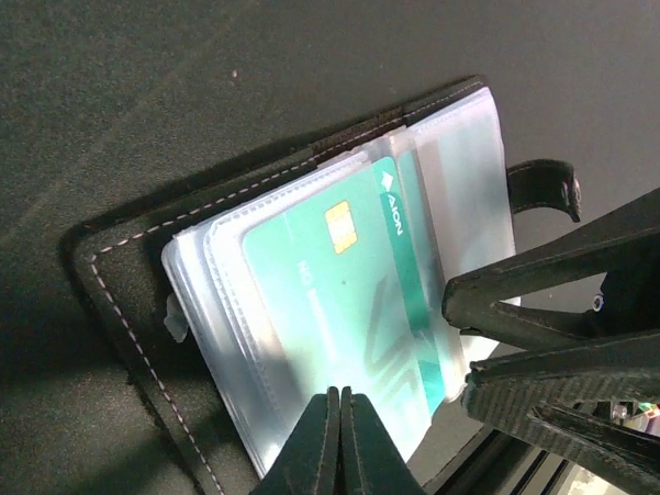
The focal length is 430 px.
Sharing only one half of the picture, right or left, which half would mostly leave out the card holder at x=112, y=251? right
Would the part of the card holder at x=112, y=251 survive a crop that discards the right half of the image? yes
